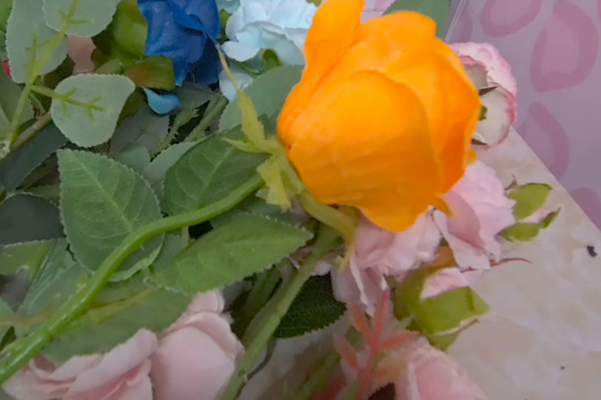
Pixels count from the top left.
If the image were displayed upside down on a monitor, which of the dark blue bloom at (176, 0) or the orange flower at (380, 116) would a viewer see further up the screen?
The orange flower.

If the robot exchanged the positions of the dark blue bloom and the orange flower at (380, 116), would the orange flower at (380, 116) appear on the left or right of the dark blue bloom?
Left.

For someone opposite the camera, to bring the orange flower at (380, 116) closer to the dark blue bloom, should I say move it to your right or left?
Right.

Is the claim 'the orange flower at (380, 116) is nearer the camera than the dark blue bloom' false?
No.

